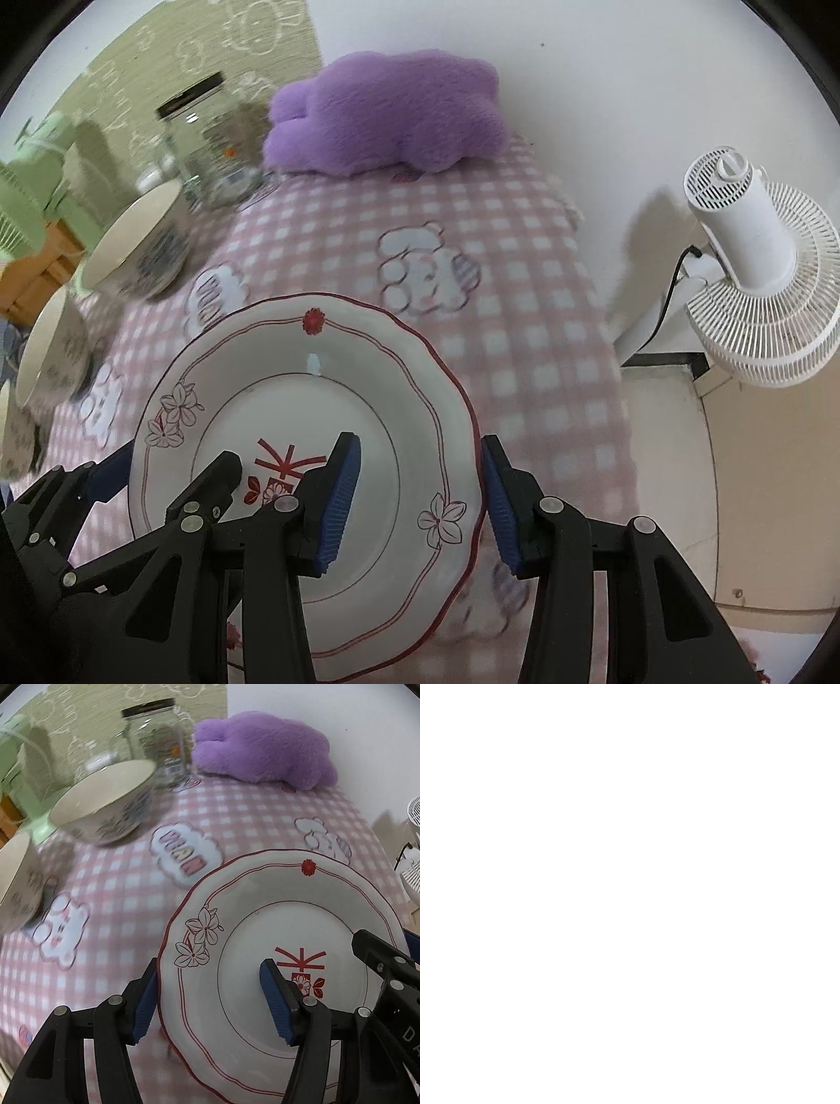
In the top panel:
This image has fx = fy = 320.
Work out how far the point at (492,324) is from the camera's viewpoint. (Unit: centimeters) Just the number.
17.7
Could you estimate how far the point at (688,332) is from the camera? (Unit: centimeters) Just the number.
70.6
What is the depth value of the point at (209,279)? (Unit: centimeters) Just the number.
21.9
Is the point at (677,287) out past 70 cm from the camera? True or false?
False
